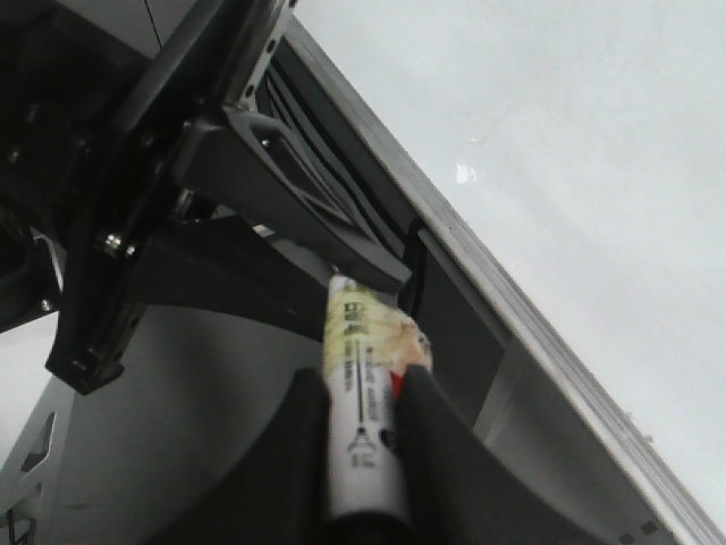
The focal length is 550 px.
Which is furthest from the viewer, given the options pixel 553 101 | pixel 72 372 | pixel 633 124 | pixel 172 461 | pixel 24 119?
pixel 172 461

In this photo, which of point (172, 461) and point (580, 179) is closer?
point (580, 179)

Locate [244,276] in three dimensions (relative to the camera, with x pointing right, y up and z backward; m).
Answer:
(-0.034, -0.004, -0.154)

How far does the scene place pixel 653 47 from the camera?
0.298 m

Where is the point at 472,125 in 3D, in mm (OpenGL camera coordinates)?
(68, 87, -360)

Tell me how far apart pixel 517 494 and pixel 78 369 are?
0.158 m

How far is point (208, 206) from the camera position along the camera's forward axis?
176mm

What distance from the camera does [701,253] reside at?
270 millimetres

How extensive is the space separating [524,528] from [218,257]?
11.4cm

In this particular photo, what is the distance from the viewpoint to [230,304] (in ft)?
0.511

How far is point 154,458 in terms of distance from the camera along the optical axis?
3.005 ft

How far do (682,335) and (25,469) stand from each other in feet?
1.584

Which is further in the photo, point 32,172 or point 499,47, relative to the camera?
point 499,47

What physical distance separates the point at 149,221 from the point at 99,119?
2.9cm

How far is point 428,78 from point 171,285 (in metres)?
0.288

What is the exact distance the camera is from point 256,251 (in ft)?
0.559

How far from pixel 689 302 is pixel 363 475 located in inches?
9.55

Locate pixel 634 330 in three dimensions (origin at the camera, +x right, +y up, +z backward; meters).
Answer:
(0.135, -0.035, -0.282)

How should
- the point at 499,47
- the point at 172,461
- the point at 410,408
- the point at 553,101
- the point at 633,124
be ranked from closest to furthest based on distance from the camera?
the point at 410,408 → the point at 633,124 → the point at 553,101 → the point at 499,47 → the point at 172,461

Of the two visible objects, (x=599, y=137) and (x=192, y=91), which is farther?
(x=599, y=137)

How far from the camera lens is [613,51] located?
31.1 cm

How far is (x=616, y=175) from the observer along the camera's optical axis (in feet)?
0.984

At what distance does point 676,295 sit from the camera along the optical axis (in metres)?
0.274
